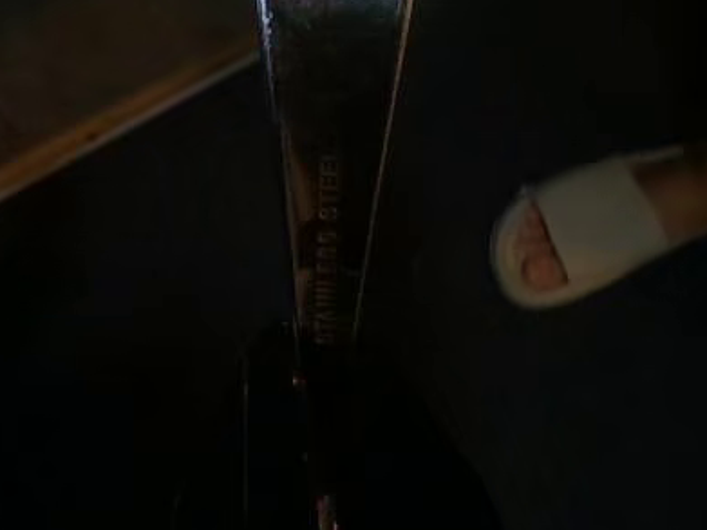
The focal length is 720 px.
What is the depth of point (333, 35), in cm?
7.3
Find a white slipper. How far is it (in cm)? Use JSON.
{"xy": [604, 230], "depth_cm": 64.7}
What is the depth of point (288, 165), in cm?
7.7
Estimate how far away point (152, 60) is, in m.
0.65
